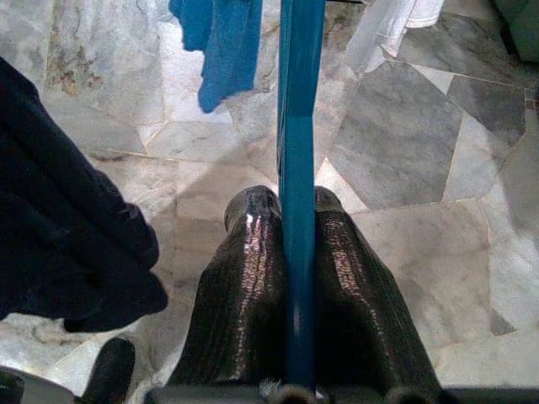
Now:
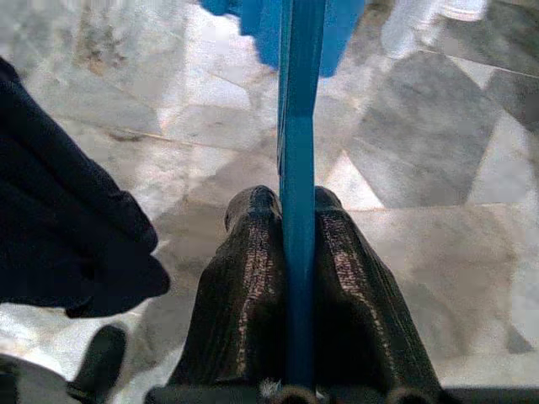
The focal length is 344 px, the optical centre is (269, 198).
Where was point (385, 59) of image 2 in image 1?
[355, 69]
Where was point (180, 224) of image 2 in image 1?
[173, 240]
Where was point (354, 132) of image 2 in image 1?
[334, 139]
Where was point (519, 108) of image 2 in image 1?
[478, 110]
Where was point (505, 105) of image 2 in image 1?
[466, 107]
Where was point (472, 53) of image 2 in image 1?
[432, 61]
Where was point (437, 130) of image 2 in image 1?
[409, 133]
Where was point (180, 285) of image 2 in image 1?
[178, 301]
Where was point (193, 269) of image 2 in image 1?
[189, 285]
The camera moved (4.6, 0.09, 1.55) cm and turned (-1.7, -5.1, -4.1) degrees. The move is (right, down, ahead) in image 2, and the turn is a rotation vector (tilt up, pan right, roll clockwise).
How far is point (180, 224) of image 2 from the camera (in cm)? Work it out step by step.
Same point in image 1: (173, 240)
Lens distortion: small
With the camera's turn undone = (173, 240) rotated by (1.7, 5.1, 4.1) degrees = (203, 223)
Shift in x = 203 - 180 = 23 px
Pixels from centre = 203 - 269 = -66 px
Depth = (focal length · move right - pixels from centre · move ahead) / shift = (344 · 4.6 - (-66) · 1.55) / 23 = (1582.4 - (-102.3)) / 23 = 1684.7 / 23 = 73.2 cm
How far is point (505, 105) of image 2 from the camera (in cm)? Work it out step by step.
Same point in image 1: (466, 107)
Lens distortion: small
With the camera's turn undone = (466, 107) rotated by (1.7, 5.1, 4.1) degrees = (518, 107)
Shift in x = 518 - 505 = 13 px
Pixels from centre = 518 - 269 = 249 px
Depth = (focal length · move right - pixels from centre · move ahead) / shift = (344 · 4.6 - 249 · 1.55) / 13 = (1582.4 - 385.95) / 13 = 1196.45 / 13 = 92.0 cm
